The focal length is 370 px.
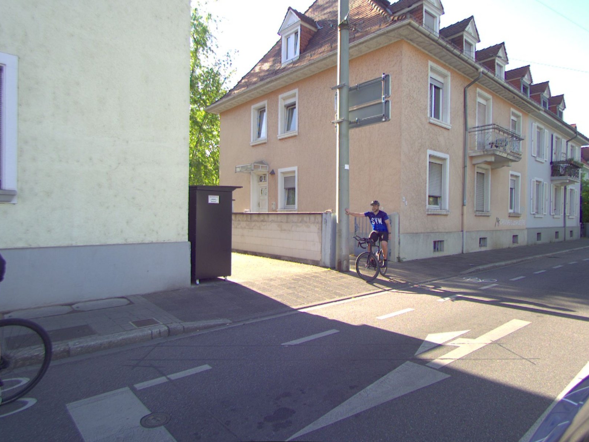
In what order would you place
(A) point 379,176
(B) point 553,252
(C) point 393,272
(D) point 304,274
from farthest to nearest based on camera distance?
(B) point 553,252
(A) point 379,176
(C) point 393,272
(D) point 304,274

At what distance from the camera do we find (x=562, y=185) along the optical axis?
25693 mm

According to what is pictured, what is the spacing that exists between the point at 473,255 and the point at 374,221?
6.48 meters

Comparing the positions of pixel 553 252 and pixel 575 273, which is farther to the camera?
pixel 553 252

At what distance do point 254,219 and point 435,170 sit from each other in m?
7.16

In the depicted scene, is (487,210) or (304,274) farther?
(487,210)

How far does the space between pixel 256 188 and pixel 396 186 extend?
321 inches

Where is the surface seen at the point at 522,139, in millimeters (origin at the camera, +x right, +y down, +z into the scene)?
(12214, -4215, 20093)

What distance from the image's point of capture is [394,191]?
41.0ft

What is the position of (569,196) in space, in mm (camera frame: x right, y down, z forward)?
(19238, -1680, 26427)

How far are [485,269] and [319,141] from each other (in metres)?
7.50

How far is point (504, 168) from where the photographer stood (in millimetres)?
18257

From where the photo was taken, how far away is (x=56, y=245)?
5.64 m

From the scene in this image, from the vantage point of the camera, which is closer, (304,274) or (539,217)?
(304,274)

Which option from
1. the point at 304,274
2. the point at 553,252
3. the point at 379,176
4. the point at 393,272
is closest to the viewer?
the point at 304,274

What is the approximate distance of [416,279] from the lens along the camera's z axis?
9244 millimetres

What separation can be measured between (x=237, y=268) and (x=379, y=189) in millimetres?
6088

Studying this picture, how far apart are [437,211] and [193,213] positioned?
9.73 m

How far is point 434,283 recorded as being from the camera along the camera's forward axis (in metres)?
8.95

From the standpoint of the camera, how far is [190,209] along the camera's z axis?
748 centimetres

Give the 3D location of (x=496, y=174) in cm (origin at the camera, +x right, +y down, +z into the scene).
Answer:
(951, -210, 1765)

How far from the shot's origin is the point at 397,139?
1237cm

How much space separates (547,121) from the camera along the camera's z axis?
23.0m
